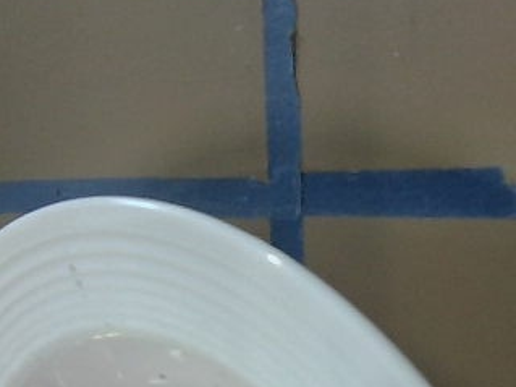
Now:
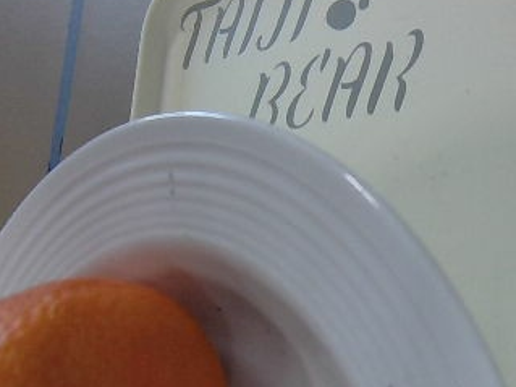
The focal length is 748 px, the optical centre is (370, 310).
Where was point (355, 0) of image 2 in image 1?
out of view
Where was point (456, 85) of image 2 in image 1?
out of view
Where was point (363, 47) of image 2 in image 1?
out of view
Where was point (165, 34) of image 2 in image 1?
out of view
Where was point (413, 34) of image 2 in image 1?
out of view
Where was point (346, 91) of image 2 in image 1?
out of view
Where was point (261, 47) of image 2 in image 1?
out of view
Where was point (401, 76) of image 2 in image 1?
out of view
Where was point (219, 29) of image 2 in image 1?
out of view
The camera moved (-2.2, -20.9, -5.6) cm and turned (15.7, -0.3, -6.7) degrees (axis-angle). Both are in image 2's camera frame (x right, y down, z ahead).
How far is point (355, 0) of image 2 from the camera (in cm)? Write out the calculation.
Same point in image 1: out of view, so can't triangulate
Depth ≈ 29.3 cm
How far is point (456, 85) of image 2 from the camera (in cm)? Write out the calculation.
Same point in image 1: out of view, so can't triangulate
Depth ≈ 26.2 cm
